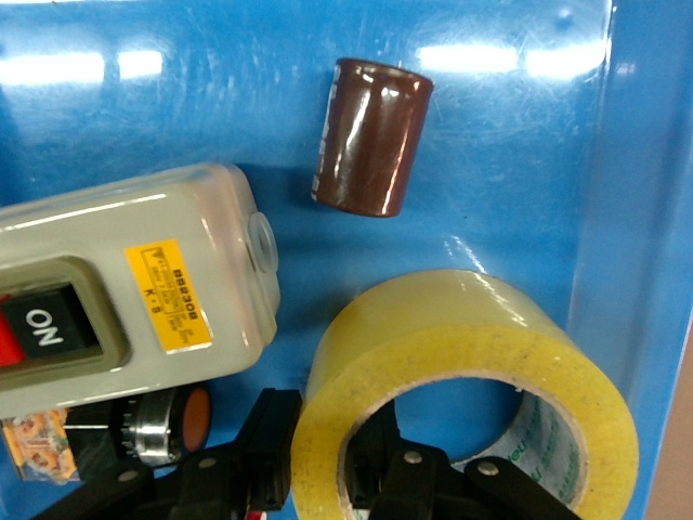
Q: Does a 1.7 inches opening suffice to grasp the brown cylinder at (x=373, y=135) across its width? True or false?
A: True
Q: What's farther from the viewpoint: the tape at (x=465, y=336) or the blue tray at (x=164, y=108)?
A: The blue tray
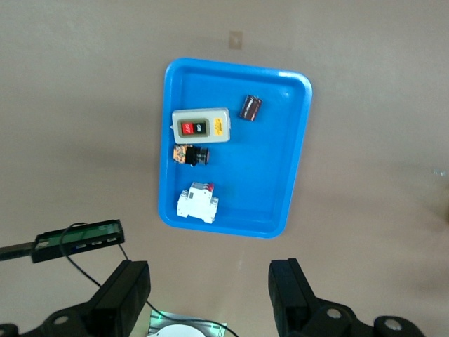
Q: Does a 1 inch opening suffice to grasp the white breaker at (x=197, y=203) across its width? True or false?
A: False
